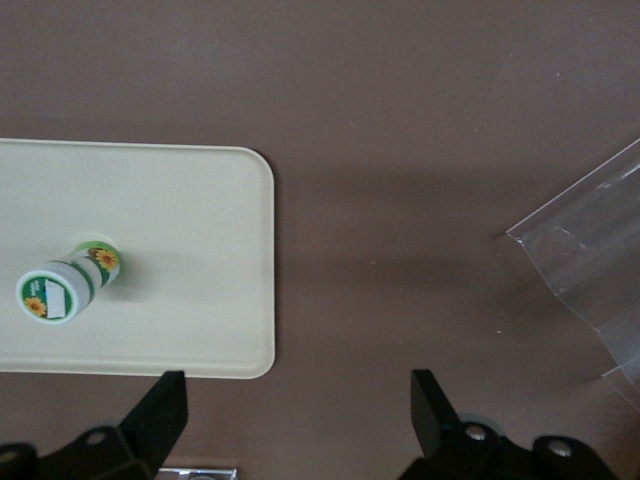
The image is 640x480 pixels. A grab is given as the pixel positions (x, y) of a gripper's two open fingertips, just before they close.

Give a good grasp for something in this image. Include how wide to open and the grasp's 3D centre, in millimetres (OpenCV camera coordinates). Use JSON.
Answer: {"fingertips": [[39, 252], [96, 313]], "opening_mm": 75, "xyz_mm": [-243, 41, 362]}

